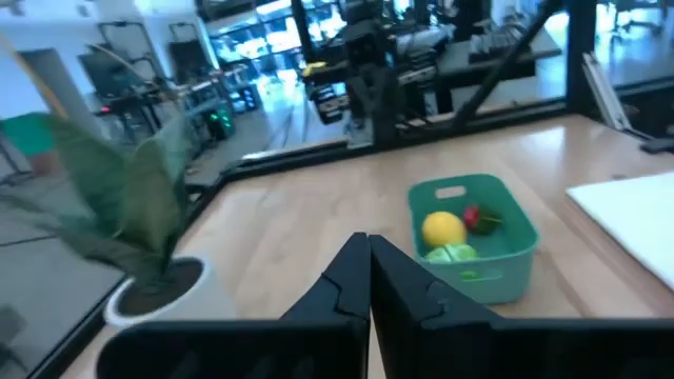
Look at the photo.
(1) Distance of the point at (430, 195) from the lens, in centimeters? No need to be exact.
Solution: about 39 centimeters
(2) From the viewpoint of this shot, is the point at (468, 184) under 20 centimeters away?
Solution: nope
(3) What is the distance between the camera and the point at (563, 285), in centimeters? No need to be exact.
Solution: about 30 centimeters
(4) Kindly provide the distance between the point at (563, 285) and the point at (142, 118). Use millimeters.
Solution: about 4759 millimeters
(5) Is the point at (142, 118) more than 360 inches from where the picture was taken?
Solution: nope
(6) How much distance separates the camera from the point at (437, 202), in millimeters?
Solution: about 389 millimeters
